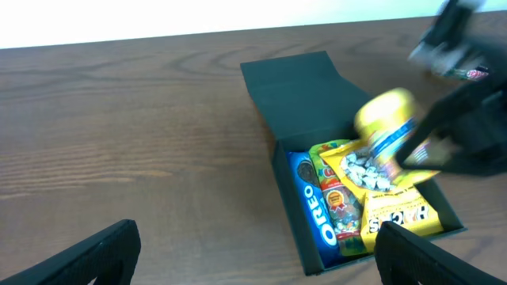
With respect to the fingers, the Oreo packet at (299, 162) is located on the right.
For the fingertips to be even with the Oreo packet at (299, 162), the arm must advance 269 millimetres.
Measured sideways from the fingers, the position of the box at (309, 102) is 96 millimetres to the right.
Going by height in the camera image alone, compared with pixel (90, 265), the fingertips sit higher.
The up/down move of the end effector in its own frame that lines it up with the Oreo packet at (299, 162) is 128 millimetres down.
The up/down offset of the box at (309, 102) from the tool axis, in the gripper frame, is 65 millimetres down.
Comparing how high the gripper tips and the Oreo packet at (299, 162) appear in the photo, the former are lower.
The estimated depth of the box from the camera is 458 millimetres.
